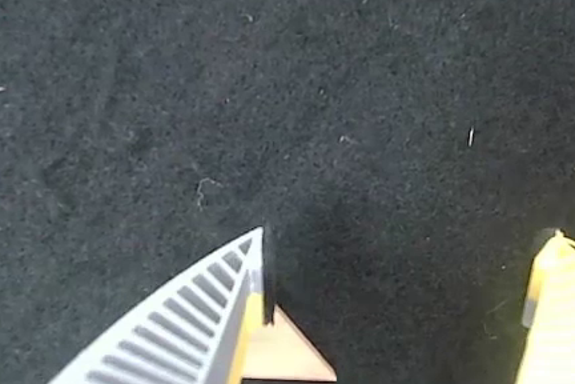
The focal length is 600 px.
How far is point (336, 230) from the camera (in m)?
0.148
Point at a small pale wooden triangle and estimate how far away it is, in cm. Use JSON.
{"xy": [281, 355], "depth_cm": 14.5}
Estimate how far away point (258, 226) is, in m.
0.146
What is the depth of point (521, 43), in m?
0.151
